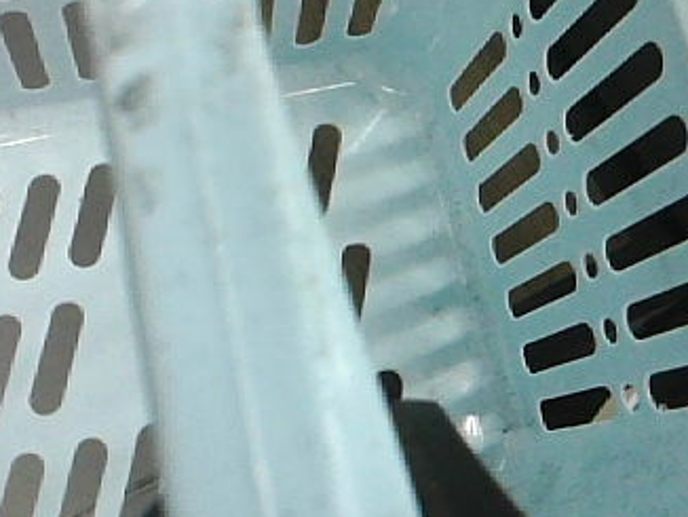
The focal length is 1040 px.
<question>Now find how far the spot at pixel (36,507) is from the spot at pixel (252,144). In cm, please. No need to be exact.</question>
<answer>25</answer>
<question>Is the spot at pixel (36,507) less than 60 centimeters from the camera? Yes or no?</question>
<answer>Yes</answer>
<question>Guess how far the spot at pixel (655,353) is from the lens. In cm, please. No need to be exact.</question>
<answer>25</answer>
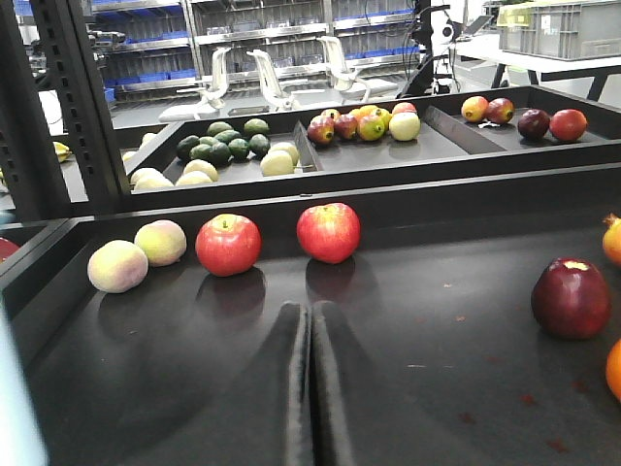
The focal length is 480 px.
<question>Now find how far the spot at pixel (575,34) is from the dark red fruit at (571,298). In cm, please. No need to be exact.</question>
<answer>185</answer>
<question>Is the dark red fruit at (571,298) less than 30 centimeters from the camera? Yes or no?</question>
<answer>No</answer>
<question>Guess how far the spot at pixel (29,215) is from the lens. In cm, please. No need to be exact.</question>
<answer>87</answer>
